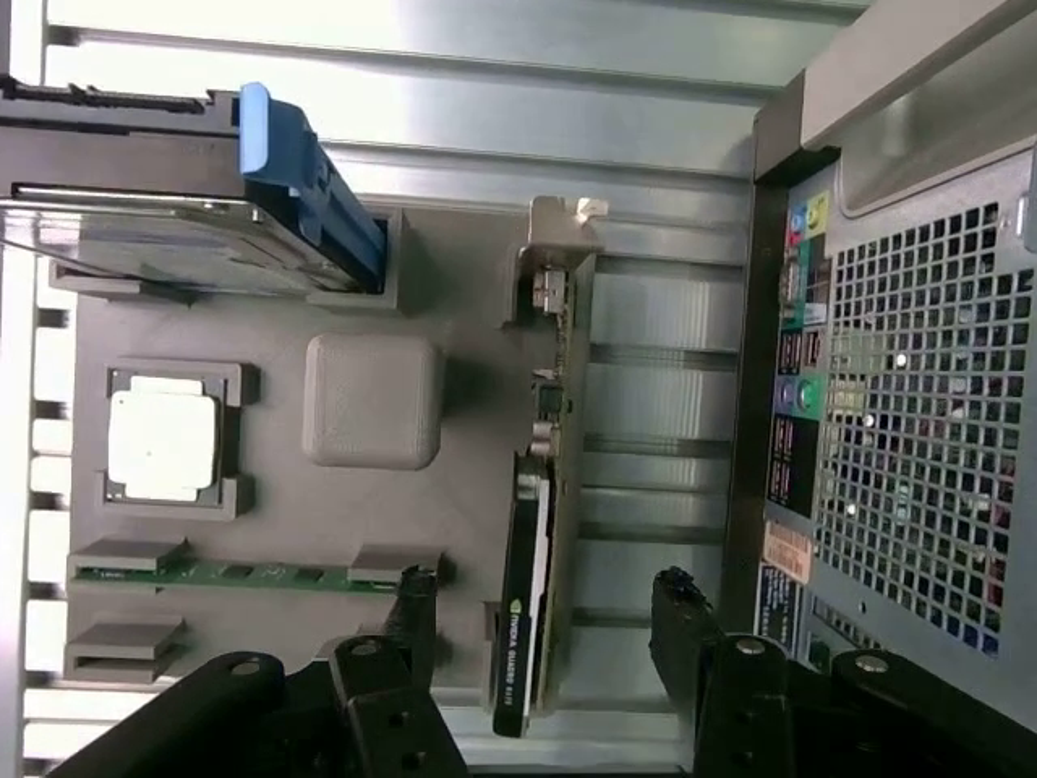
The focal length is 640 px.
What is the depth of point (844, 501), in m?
0.216
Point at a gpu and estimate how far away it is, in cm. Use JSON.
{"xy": [546, 470], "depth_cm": 20.8}
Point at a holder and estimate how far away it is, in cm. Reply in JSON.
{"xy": [373, 404], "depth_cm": 13.6}
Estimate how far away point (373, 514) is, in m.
0.276
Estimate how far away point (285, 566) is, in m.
0.271
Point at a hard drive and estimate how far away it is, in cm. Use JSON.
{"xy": [161, 234], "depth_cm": 15.0}
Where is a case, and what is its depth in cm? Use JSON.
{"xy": [924, 404], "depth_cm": 18.1}
